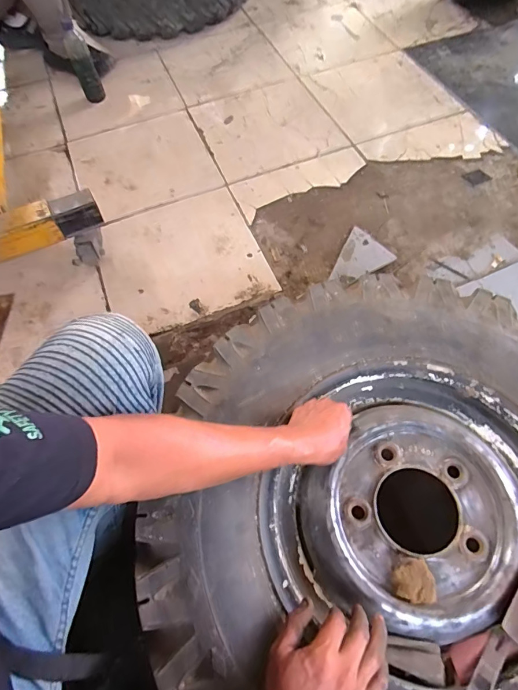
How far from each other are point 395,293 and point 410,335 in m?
0.09

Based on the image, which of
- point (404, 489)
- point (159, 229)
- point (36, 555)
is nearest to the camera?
point (36, 555)

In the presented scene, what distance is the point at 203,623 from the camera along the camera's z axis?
1.513 ft

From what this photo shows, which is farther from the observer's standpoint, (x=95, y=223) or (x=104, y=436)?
(x=95, y=223)

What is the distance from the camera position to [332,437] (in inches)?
20.24

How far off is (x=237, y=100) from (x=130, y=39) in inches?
21.52

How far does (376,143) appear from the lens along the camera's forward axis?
3.871 ft

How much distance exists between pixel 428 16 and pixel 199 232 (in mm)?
1372

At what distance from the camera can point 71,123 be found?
4.204ft

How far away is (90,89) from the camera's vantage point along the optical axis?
1.31 meters

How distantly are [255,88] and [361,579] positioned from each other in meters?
1.46

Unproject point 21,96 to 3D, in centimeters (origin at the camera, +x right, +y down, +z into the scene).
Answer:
(-84.1, -87.7, 139.7)

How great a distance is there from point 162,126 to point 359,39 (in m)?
0.84

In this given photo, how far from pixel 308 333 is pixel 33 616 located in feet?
1.58

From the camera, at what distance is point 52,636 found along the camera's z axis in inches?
15.74

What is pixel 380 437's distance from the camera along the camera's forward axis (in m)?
0.60

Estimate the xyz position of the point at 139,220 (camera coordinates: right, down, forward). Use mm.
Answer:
(-328, -342, 1085)

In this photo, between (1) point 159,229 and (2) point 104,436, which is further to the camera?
(1) point 159,229

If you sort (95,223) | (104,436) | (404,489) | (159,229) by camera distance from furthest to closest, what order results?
(159,229), (95,223), (404,489), (104,436)

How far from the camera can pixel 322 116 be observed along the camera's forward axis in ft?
4.07

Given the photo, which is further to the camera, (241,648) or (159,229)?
(159,229)

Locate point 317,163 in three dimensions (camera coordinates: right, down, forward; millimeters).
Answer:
(168, -527, 1145)

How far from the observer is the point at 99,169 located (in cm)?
120.7
